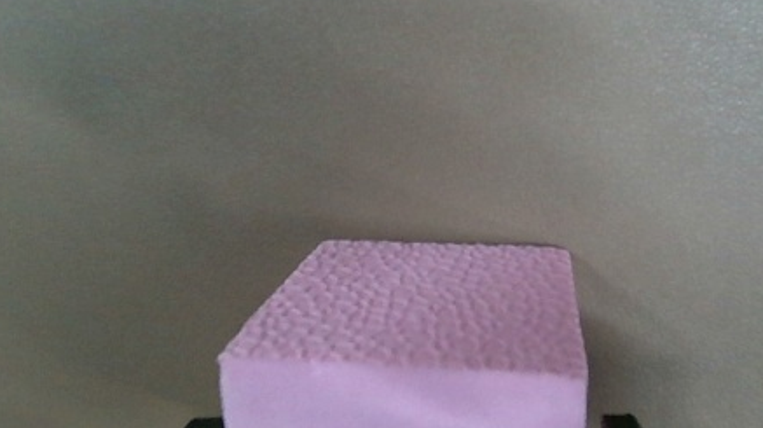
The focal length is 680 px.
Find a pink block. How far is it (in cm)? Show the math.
Location: (407, 385)
Edge pixels: (226, 420), (584, 420)
Size in pixels = 584 - 226 = 358 px
True size ≈ 5.6 cm
Depth = focal length · true size / size in pixels = 680 · 5.6 / 358 = 10.6 cm
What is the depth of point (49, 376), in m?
0.182
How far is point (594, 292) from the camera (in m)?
0.160
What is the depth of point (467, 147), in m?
0.156
